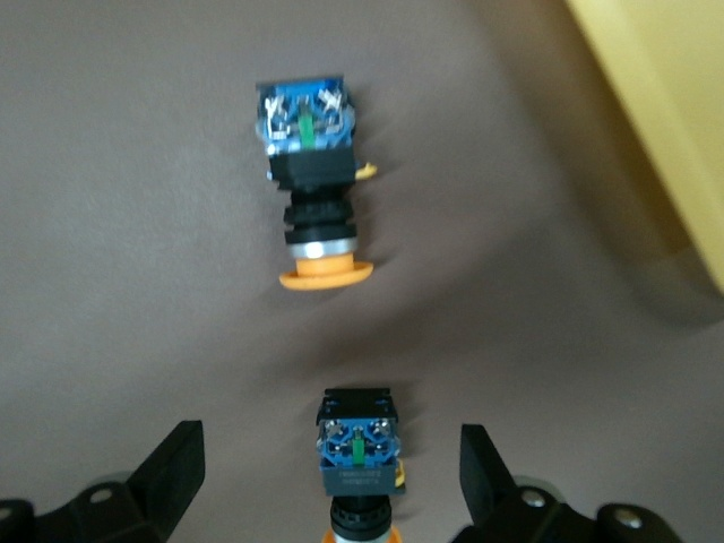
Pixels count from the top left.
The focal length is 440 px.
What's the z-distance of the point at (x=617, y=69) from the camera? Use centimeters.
~15.6 centimeters
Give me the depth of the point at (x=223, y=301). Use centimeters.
~20.5 centimeters
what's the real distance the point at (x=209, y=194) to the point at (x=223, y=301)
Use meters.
~0.050 meters
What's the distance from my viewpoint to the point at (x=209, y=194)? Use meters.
~0.195 meters
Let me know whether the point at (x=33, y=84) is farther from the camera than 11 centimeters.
yes
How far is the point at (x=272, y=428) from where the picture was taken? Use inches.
~8.6 inches
